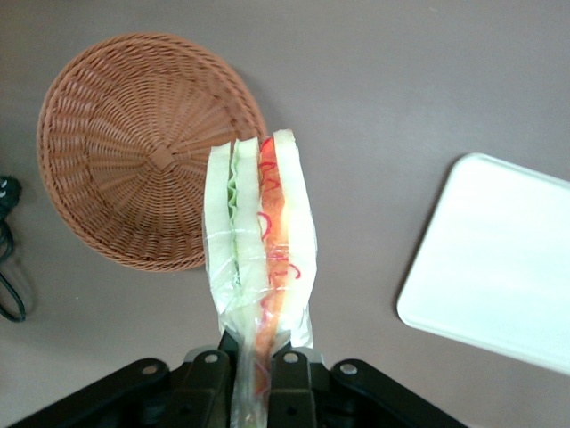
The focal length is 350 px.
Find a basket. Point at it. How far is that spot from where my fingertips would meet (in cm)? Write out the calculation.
Where the fingertips would meet: pixel (261, 329), depth ≈ 16.3 cm
Basket: pixel (135, 111), depth ≈ 45.3 cm
Forward = object depth - fingertip depth = 45.3 - 16.3 = 29.0 cm
Right of the fingertips ≈ -18.8 cm
Down from the fingertips ≈ -19.3 cm
Distance = sqrt(forward^2 + right^2 + down^2) = sqrt(29.0^2 + (-18.8)^2 + (-19.3)^2) = 39.6 cm
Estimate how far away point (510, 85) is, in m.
0.450
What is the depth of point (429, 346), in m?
0.533
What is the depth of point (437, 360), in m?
0.538
